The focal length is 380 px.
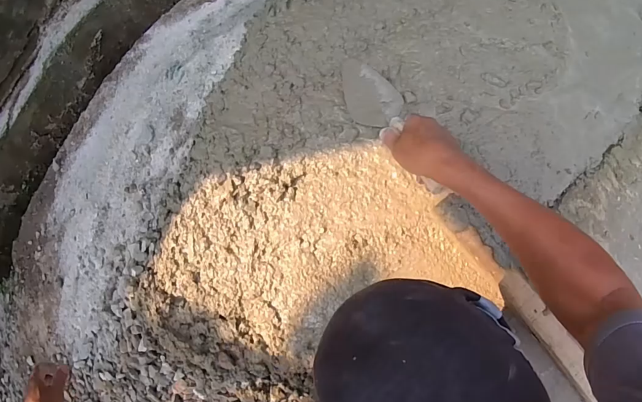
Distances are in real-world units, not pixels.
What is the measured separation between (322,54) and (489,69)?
0.934ft

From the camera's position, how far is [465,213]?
0.499 metres

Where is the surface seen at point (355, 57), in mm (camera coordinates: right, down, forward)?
(46, -242, 602)

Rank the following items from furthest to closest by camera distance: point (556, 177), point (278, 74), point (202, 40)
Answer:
point (202, 40) → point (278, 74) → point (556, 177)

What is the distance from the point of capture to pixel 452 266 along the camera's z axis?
55.1cm

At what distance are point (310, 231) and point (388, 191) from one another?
0.444 feet

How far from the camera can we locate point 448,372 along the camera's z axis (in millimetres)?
170

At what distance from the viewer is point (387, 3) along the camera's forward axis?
0.615m

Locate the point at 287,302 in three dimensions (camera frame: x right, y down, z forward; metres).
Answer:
(-0.056, 0.158, 0.582)

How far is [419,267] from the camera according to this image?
0.557 meters

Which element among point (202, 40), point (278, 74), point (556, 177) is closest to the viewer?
point (556, 177)

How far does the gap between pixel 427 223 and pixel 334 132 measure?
204 mm

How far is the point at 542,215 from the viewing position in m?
0.350

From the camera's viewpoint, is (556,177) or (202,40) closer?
(556,177)

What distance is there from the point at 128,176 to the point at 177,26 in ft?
1.081

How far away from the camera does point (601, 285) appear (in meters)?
0.278

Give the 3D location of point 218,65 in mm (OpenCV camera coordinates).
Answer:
(-213, -271, 701)

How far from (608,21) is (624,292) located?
622mm

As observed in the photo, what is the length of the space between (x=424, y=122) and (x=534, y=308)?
310 millimetres

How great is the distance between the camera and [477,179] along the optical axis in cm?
39.3

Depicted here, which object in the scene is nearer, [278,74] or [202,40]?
[278,74]

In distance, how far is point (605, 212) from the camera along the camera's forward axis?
1.697ft
